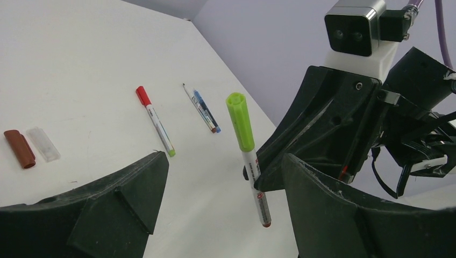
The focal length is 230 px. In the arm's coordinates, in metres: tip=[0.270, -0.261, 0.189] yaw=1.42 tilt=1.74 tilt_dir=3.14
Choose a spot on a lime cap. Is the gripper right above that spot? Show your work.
Lime cap: pixel (236, 102)
Going straight down, the gripper lands at: (111, 254)
Offset right in the image ~ -0.014 m (measured in the arm's xy plane; from this camera angle, the point appears right of the landing spot)
Offset up in the image ~ 0.018 m
Image right, in the arm's axes = (cos(yaw), sin(yaw)) = (cos(1.42), sin(1.42)) = (0.150, 0.989)
Image up, in the arm's axes = (-sin(yaw), cos(yaw)) = (-0.989, 0.150)
Move = offset right * image right + offset up * image up = -0.014 * (0.150, 0.989) + 0.018 * (-0.989, 0.150) = (-0.020, -0.011) m
New position = tip + move = (0.270, -0.261) + (-0.020, -0.011) = (0.250, -0.272) m
Length of the move = sqrt((-0.020)**2 + (-0.011)**2) = 0.023 m
Lined up (within 0.02 m)? 0.023 >= 0.02, so no
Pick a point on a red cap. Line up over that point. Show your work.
Red cap: pixel (141, 93)
Going straight down, the gripper lands at: (111, 254)
Offset right in the image ~ -0.060 m (measured in the arm's xy plane; from this camera angle, the point appears right of the landing spot)
Offset up in the image ~ 0.246 m
Image right, in the arm's axes = (cos(yaw), sin(yaw)) = (cos(1.42), sin(1.42)) = (0.150, 0.989)
Image up, in the arm's axes = (-sin(yaw), cos(yaw)) = (-0.989, 0.150)
Move = offset right * image right + offset up * image up = -0.060 * (0.150, 0.989) + 0.246 * (-0.989, 0.150) = (-0.252, -0.022) m
New position = tip + move = (0.270, -0.261) + (-0.252, -0.022) = (0.018, -0.283) m
Length of the move = sqrt((-0.252)**2 + (-0.022)**2) = 0.253 m
Lined up already (within 0.02 m)? 0.253 >= 0.02, so no
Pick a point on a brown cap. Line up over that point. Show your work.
Brown cap: pixel (14, 138)
Going straight down, the gripper lands at: (111, 254)
Offset right in the image ~ -0.136 m
Offset up in the image ~ 0.067 m
Image right, in the arm's axes = (cos(yaw), sin(yaw)) = (cos(1.42), sin(1.42)) = (0.150, 0.989)
Image up, in the arm's axes = (-sin(yaw), cos(yaw)) = (-0.989, 0.150)
Move = offset right * image right + offset up * image up = -0.136 * (0.150, 0.989) + 0.067 * (-0.989, 0.150) = (-0.087, -0.124) m
New position = tip + move = (0.270, -0.261) + (-0.087, -0.124) = (0.183, -0.385) m
Length of the move = sqrt((-0.087)**2 + (-0.124)**2) = 0.151 m
Lined up already (within 0.02 m)? 0.151 >= 0.02, so no
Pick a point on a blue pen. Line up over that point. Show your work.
Blue pen: pixel (195, 91)
Going straight down, the gripper lands at: (111, 254)
Offset right in the image ~ 0.034 m
Offset up in the image ~ 0.369 m
Image right, in the arm's axes = (cos(yaw), sin(yaw)) = (cos(1.42), sin(1.42)) = (0.150, 0.989)
Image up, in the arm's axes = (-sin(yaw), cos(yaw)) = (-0.989, 0.150)
Move = offset right * image right + offset up * image up = 0.034 * (0.150, 0.989) + 0.369 * (-0.989, 0.150) = (-0.360, 0.089) m
New position = tip + move = (0.270, -0.261) + (-0.360, 0.089) = (-0.090, -0.172) m
Length of the move = sqrt((-0.360)**2 + 0.089**2) = 0.371 m
Lined up already (within 0.02 m)? 0.371 >= 0.02, so no
